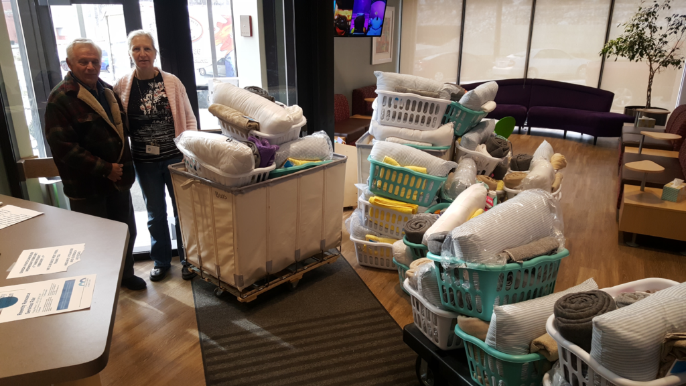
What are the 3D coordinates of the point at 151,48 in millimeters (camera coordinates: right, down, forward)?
(-1048, -788, 2508)

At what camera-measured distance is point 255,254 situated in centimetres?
249

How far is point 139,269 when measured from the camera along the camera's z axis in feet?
9.96

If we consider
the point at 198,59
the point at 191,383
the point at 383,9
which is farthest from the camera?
the point at 383,9

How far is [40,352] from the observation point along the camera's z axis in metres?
1.08

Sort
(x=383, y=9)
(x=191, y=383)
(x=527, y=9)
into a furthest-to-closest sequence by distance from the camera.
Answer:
(x=527, y=9), (x=383, y=9), (x=191, y=383)

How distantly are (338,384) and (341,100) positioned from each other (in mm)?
4497

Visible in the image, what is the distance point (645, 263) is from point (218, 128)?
3.13 metres

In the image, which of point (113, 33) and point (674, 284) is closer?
point (674, 284)

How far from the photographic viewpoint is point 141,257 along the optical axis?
3.16 meters

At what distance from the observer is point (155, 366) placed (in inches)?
84.5

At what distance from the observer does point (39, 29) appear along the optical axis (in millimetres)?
2619

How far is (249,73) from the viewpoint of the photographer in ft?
11.0

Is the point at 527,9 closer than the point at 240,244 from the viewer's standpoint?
No

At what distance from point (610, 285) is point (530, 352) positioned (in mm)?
1668

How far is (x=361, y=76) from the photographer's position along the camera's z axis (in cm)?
695

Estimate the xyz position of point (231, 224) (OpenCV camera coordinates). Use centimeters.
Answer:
(-57, 16, 236)

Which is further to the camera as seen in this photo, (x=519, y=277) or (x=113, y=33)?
(x=113, y=33)

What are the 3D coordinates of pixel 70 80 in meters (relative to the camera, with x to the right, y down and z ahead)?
(-1.37, -0.57, 2.31)

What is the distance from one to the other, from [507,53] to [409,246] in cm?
671

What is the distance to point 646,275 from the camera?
9.94ft

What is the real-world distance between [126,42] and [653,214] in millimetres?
3719

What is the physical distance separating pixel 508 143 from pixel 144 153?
2.49 meters
